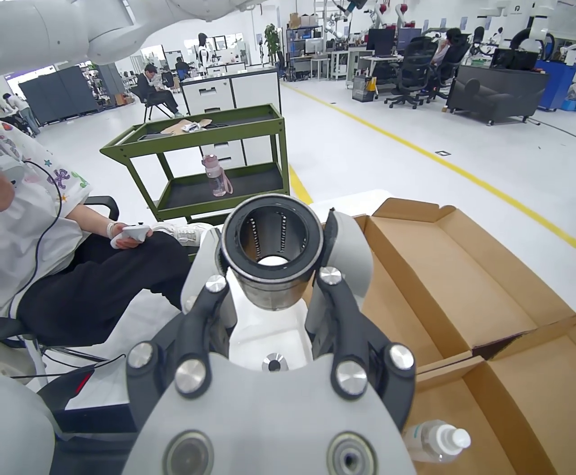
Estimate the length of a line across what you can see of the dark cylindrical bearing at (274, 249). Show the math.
Physical size ~ 4.9 cm
Edge pixels: (234, 272), (320, 223)
Apparent size = sqrt((320 - 234)**2 + (272 - 223)**2) = 99 px
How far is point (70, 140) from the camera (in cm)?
364.2
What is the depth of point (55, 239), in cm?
57.0
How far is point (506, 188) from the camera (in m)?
1.479
